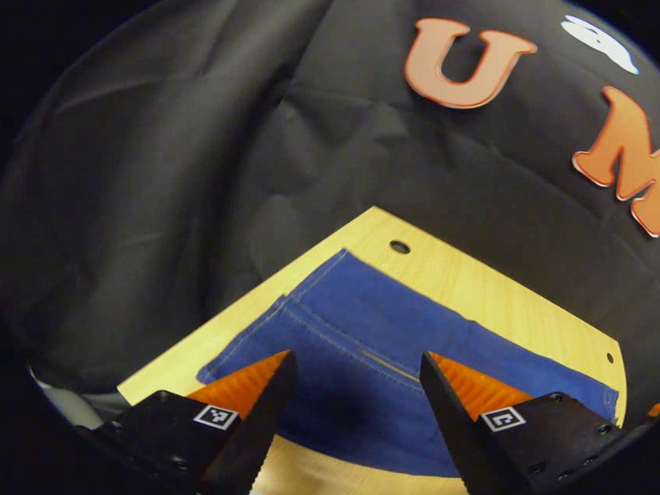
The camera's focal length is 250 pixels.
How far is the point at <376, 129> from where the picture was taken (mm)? 587
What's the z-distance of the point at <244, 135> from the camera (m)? 0.586
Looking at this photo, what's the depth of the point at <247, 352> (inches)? 11.6
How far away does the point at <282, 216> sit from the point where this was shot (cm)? 80.7
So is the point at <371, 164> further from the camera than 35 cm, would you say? Yes
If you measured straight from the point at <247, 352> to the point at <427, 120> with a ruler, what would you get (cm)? 65.5
